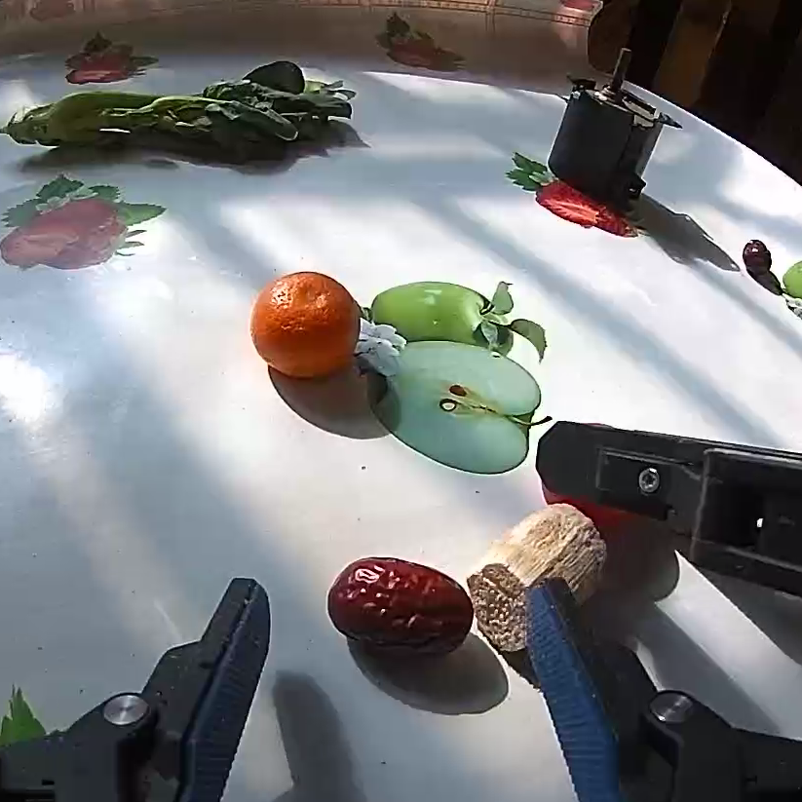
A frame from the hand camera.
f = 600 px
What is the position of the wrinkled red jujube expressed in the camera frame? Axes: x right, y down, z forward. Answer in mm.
[0, 36, 127]
